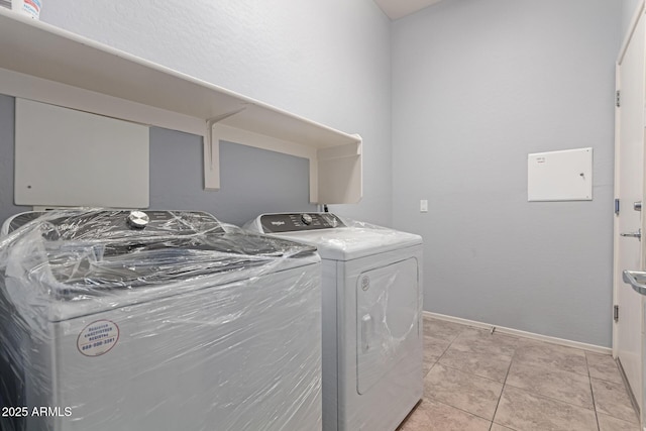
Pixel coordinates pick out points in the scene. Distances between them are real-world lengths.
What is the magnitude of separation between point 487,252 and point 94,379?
276 cm

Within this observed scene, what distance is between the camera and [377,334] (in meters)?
1.21

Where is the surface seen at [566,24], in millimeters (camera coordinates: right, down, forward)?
(1850, -1448, 2197)

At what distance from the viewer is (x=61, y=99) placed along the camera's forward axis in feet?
3.22

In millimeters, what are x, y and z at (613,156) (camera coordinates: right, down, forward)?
(2059, -415, 2055)

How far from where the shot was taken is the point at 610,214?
2.09 m

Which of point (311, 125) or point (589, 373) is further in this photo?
point (589, 373)

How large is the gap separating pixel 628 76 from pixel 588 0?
81 centimetres

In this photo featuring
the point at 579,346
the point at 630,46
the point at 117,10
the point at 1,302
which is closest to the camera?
the point at 1,302

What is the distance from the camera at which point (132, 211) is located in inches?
39.9

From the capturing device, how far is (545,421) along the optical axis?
1.46 meters

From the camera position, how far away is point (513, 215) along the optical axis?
2436 mm

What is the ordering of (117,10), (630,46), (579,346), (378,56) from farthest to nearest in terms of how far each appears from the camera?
(378,56), (579,346), (630,46), (117,10)

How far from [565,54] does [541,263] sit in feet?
5.34

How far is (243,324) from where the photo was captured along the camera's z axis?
72 centimetres

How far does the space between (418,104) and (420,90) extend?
5.3 inches

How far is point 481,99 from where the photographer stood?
255 centimetres

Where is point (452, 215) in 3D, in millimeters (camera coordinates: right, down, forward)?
(1218, 0, 2719)

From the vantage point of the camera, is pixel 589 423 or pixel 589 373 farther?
pixel 589 373

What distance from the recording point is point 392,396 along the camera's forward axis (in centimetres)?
135

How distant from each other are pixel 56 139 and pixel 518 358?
2842 millimetres

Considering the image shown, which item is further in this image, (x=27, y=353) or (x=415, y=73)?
(x=415, y=73)

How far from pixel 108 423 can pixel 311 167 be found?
164 cm
